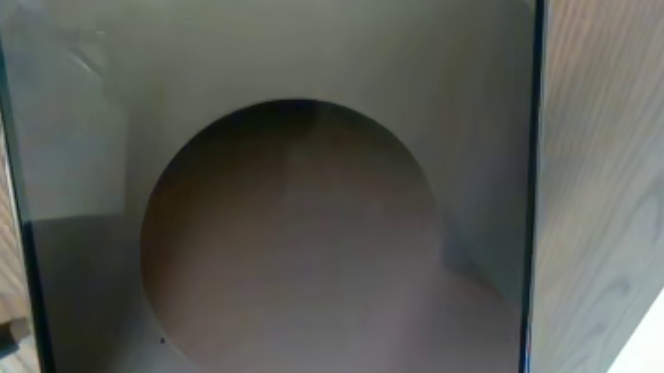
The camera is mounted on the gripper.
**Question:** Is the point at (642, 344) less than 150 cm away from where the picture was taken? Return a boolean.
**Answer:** True

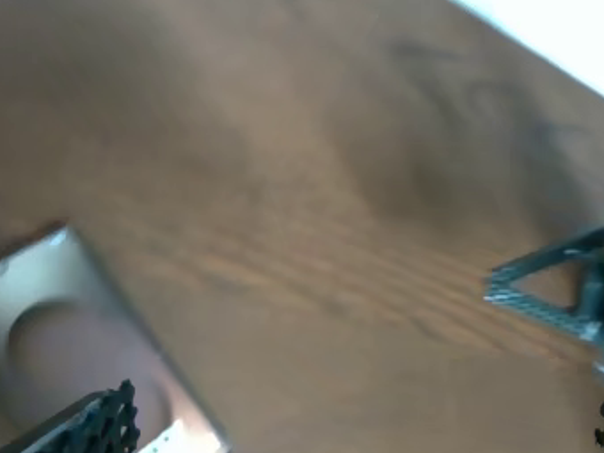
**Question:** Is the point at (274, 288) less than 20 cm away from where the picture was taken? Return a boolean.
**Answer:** False

